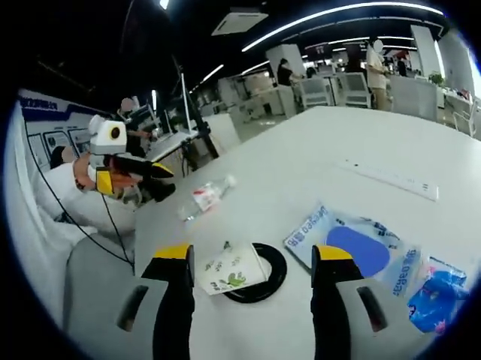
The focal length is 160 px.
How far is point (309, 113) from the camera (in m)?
0.834
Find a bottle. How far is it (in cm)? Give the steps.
Pixel: (209, 194)
Endpoints: (200, 187), (213, 206)
Size in the image = sqrt((213 - 200)^2 + (206 - 187)^2) = 23 px
Physical size ≈ 5.7 cm
Distance from the camera = focal length * physical size / size in the image = 160 * 5.7 / 23 = 39.7 cm
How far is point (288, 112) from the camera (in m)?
3.387
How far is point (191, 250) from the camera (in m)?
0.095
